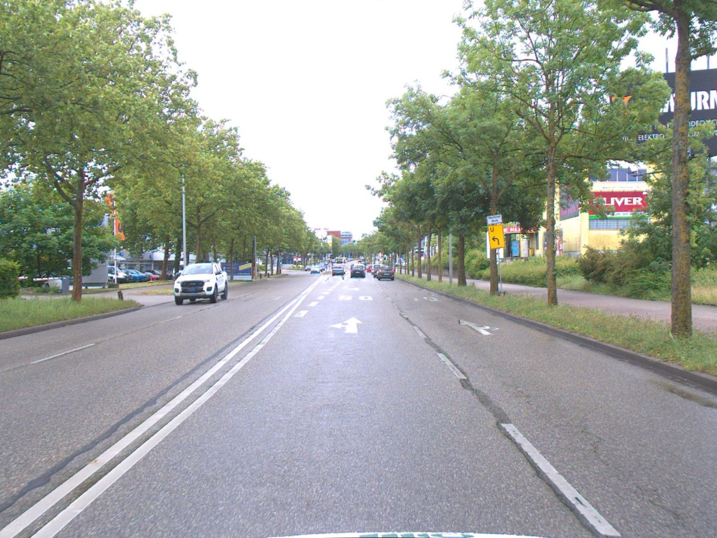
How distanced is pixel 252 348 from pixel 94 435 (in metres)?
7.06

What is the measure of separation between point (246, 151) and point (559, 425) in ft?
195

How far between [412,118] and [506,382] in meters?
19.5

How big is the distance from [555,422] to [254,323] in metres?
13.2

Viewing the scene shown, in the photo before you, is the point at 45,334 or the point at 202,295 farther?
the point at 202,295

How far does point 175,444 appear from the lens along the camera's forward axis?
6.37 meters

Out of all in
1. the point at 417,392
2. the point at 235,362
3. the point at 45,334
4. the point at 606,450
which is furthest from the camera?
the point at 45,334

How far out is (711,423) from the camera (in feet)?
24.0

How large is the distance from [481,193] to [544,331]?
19285 millimetres

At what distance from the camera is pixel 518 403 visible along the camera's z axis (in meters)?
8.39

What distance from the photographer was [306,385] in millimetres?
9453

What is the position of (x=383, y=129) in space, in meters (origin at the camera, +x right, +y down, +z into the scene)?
(0.97, -5.12, 27.90)

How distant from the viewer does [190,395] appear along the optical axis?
8.57m

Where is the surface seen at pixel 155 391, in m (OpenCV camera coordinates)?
(-2.50, 1.44, 9.00)

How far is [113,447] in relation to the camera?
6.19 metres

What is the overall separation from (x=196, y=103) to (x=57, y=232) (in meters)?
16.8

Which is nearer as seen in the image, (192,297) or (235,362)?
(235,362)

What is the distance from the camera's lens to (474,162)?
2779 centimetres

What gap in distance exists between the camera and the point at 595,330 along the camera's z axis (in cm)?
1553

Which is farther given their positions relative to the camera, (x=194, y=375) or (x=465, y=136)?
(x=465, y=136)

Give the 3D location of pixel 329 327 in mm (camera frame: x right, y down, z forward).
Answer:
(-727, 1418, 18345)

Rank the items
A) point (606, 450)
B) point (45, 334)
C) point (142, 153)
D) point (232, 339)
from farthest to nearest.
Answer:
1. point (142, 153)
2. point (45, 334)
3. point (232, 339)
4. point (606, 450)

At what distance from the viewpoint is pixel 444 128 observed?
29071mm
